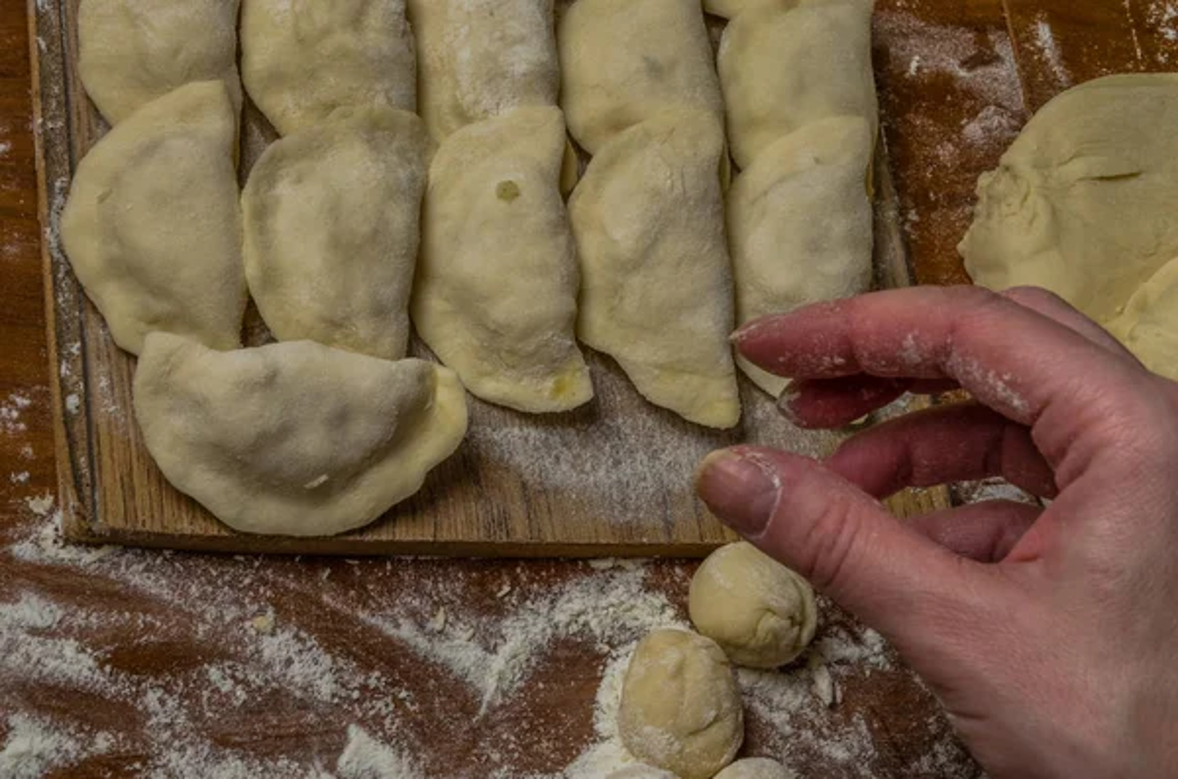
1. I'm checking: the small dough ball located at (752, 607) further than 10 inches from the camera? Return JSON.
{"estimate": true}
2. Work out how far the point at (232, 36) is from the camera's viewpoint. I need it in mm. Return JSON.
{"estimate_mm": 427}
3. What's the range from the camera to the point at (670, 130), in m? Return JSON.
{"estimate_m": 0.446}
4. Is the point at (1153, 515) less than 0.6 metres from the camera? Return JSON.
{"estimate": true}
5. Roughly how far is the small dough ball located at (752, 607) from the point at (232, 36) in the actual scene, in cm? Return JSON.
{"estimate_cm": 17.2}
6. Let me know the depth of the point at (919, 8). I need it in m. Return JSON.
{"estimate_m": 0.518}
